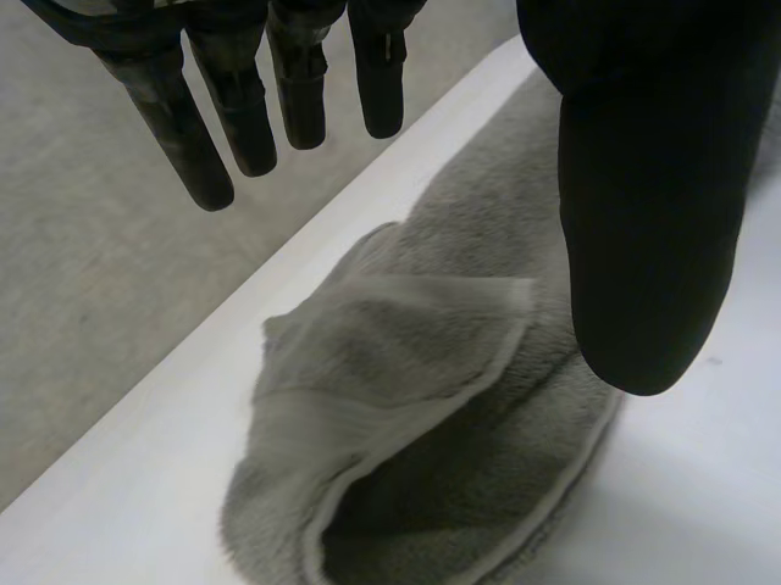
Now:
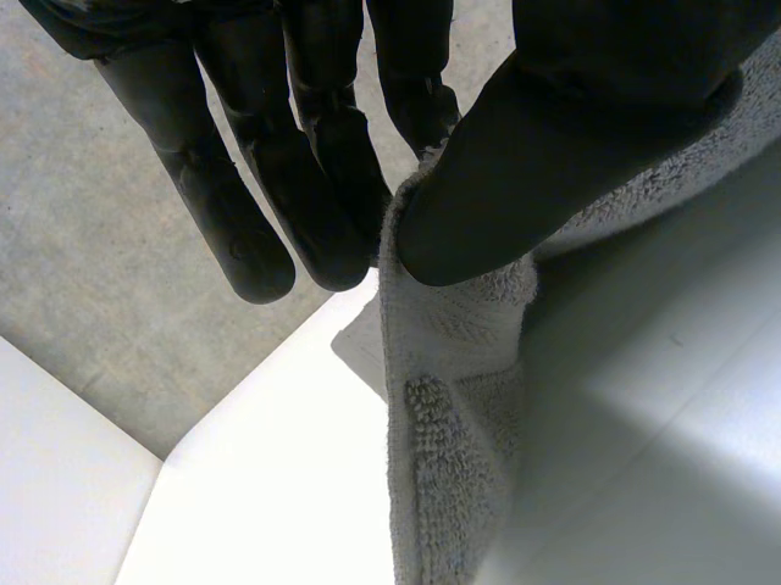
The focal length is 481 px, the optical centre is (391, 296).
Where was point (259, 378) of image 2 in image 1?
[24, 509]
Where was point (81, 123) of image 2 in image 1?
out of view
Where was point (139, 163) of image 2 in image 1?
out of view
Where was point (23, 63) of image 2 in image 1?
out of view
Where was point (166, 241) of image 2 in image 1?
out of view
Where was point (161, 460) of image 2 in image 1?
out of view
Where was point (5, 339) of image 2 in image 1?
out of view
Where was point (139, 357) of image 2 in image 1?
out of view
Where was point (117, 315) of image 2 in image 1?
out of view
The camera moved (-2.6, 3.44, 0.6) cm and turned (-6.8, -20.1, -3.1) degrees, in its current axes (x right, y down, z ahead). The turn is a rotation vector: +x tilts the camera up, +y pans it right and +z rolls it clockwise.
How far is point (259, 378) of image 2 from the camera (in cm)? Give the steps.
In image 1: (24, 509)
Lens distortion: small
Without the rotation = (24, 509) rotated by (6.8, 20.1, 3.1) degrees = (243, 403)
Parallax in y = 403 − 378 = 25 px
Pixels from centre = 403 − 296 = 107 px
Depth = (focal length × move down − pixels from centre × move ahead) / parallax = (481 × 3.44 − 107 × 0.6) / 25 = (1654.64 − 64.2) / 25 = 1590.44 / 25 = 63.6 cm
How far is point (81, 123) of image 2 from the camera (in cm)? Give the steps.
In image 1: out of view, so can't triangulate
Depth by eye ≈ 56.7 cm
